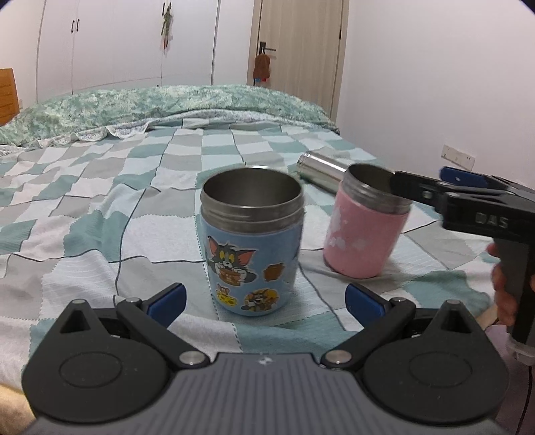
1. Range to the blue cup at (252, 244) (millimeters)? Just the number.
165
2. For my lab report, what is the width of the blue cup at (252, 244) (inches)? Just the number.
3
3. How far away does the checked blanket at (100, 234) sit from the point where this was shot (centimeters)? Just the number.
27
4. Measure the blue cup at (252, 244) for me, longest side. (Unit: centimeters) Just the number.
13
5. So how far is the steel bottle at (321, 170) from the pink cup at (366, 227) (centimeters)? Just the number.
26
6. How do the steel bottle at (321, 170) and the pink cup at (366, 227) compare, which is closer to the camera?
pink cup
